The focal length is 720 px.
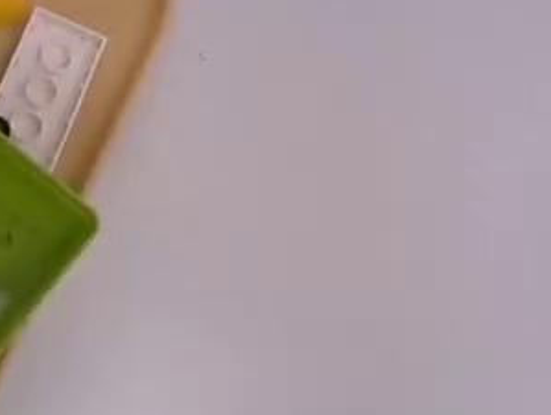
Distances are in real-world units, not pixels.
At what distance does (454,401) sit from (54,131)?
0.736 ft

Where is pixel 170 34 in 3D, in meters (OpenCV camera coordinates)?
(-0.049, -0.080, 0.326)

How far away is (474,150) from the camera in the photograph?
38.6 centimetres

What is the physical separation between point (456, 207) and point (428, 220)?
19 mm

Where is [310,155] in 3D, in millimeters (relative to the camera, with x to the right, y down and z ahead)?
(16, -25, 345)

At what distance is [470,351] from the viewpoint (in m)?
0.363

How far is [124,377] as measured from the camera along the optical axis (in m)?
0.292

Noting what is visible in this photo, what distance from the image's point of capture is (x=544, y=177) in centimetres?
40.2

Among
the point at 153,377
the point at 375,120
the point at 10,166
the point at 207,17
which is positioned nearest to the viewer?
the point at 10,166

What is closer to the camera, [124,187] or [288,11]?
[124,187]

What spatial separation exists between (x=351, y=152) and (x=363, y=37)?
6.2 cm

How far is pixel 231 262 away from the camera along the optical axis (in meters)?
0.320

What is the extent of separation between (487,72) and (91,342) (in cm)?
25.4

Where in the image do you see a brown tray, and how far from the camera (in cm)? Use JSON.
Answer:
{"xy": [139, 4], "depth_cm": 31.9}

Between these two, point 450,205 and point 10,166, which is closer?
point 10,166

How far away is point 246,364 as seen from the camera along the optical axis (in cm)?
31.5

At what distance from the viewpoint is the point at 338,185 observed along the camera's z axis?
348 mm

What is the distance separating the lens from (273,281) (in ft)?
1.071
